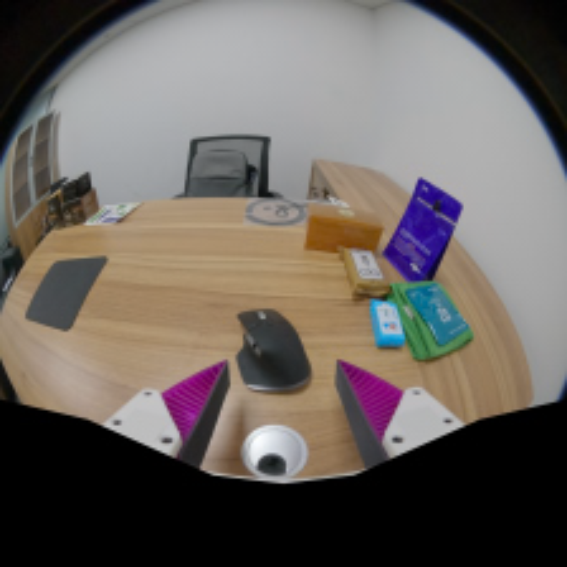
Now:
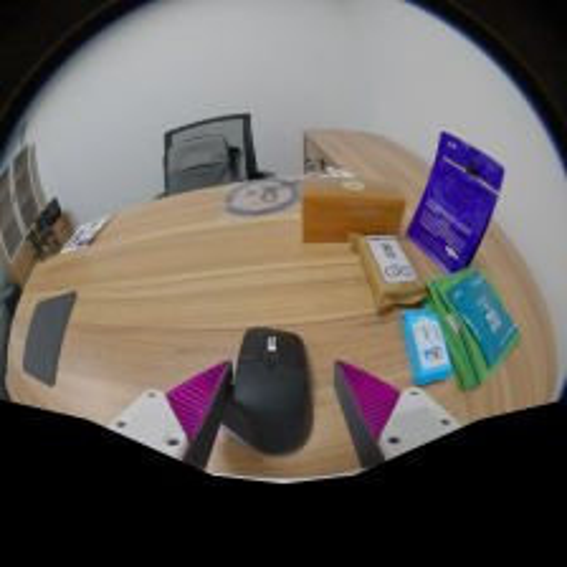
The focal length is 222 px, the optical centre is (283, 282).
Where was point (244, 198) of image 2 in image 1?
[261, 211]
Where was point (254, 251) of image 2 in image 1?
[268, 249]
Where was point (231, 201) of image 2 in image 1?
[251, 211]
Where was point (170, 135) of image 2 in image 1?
[196, 143]
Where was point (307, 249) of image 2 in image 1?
[307, 253]
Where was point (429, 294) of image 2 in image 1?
[391, 290]
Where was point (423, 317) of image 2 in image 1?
[385, 304]
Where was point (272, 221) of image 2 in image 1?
[282, 231]
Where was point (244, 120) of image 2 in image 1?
[264, 142]
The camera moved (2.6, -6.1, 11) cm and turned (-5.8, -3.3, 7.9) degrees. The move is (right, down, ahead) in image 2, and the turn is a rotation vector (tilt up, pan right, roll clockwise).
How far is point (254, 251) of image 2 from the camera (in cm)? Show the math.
Match in image 1: (268, 249)
Lens distortion: small
With the camera's turn undone = (268, 249) rotated by (5.8, 3.3, -7.9) degrees = (275, 227)
Disparity in y = 227 − 251 = -24 px
Pixels from centre = 227 − 282 = -55 px
Depth = (focal length × move down − pixels from centre × move ahead) / disparity = (222 × (-6.1) − (-55) × 11) / (-24) = (-1354.2 − (-605)) / (-24) = -749.2 / (-24) = 31.2 cm
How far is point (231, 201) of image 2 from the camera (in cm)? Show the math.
Match in image 1: (251, 211)
Lens distortion: too large to triangulate
Estimated depth ≈ 43.1 cm
